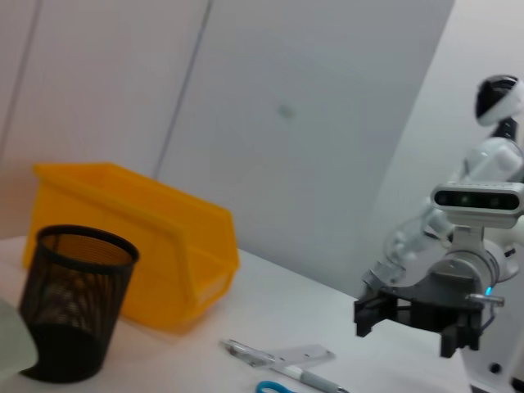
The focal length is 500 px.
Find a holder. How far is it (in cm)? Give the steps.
Pixel: (73, 315)
Edges: (22, 293), (118, 317)
Span in the image = sqrt((118 - 22)^2 + (317 - 293)^2) = 99 px
True span ≈ 7.6 cm
Depth = focal length * true span / span in the image = 500 * 7.6 / 99 = 38.4 cm
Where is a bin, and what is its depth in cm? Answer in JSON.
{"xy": [139, 237], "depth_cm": 50.3}
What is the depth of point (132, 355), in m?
0.462
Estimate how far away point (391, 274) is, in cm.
215.4
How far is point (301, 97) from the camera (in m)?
0.876
